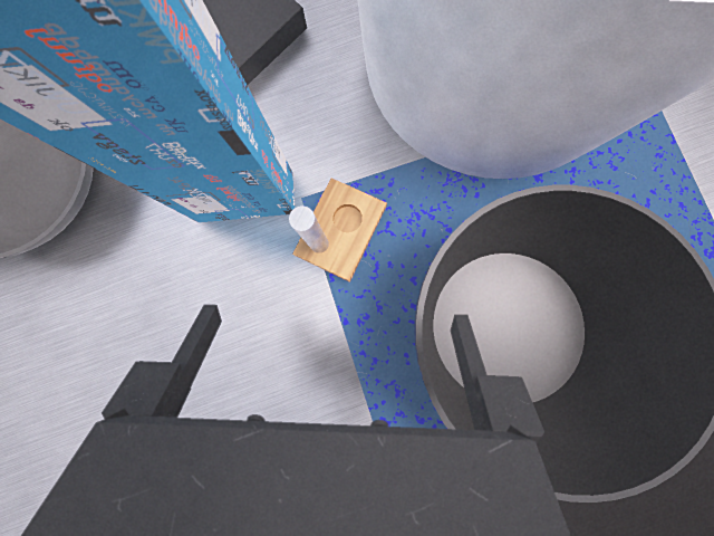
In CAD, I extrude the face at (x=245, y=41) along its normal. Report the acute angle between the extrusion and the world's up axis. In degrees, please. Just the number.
0
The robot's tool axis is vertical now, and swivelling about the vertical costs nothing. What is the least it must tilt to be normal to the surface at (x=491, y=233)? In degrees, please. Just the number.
72
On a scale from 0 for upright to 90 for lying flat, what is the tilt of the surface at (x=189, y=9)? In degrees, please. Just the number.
0
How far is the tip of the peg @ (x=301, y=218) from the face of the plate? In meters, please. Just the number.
0.070
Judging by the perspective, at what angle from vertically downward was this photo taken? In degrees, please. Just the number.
7
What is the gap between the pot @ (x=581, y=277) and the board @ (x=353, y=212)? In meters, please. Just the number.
0.053
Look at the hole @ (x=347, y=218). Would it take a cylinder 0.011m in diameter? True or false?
true
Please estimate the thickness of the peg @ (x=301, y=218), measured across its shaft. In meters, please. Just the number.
0.013
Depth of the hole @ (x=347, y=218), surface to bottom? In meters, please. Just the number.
0.006
